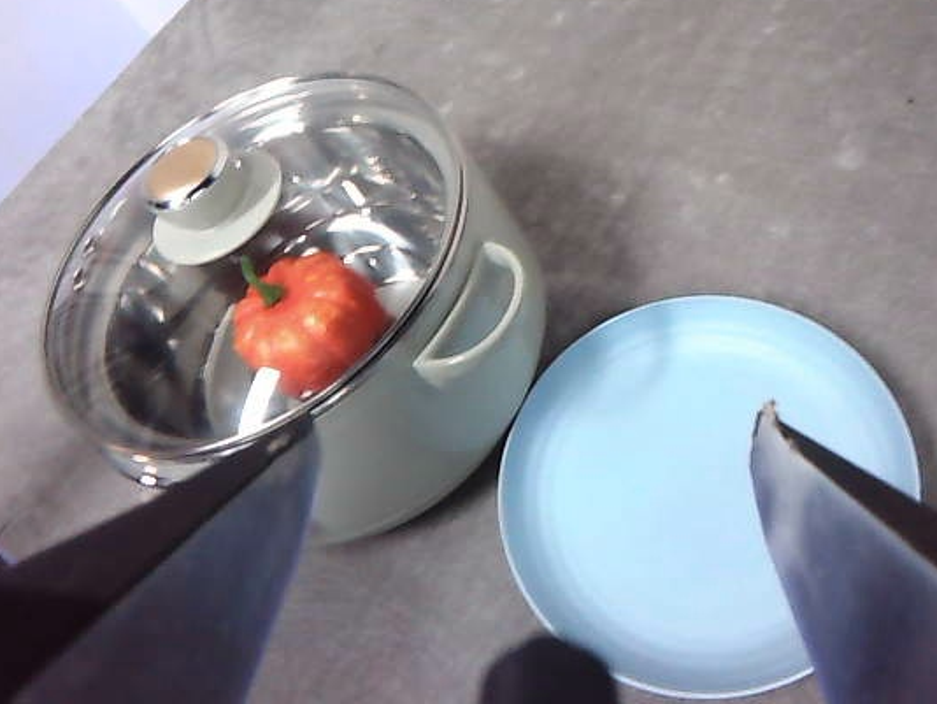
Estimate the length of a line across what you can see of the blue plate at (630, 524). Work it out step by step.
Physical size ≈ 19.1 cm
Edges: (595, 651), (804, 317)
Size in the image = sqrt((804 - 595)^2 + (651 - 317)^2) = 394 px
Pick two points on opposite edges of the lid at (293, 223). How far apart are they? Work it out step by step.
Physical size ≈ 22.8 cm
Edges: (88, 429), (418, 99)
Size in the image = sqrt((418 - 88)^2 + (429 - 99)^2) = 467 px
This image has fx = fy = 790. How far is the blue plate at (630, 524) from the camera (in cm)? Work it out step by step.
Distance from the camera = focal length * physical size / size in the image = 790 * 19.1 / 394 = 38.3 cm
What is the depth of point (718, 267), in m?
0.470
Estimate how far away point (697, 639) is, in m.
0.359
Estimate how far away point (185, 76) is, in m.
0.813
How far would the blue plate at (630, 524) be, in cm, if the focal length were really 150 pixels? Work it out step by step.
Distance from the camera = focal length * physical size / size in the image = 150 * 19.1 / 394 = 7.3 cm
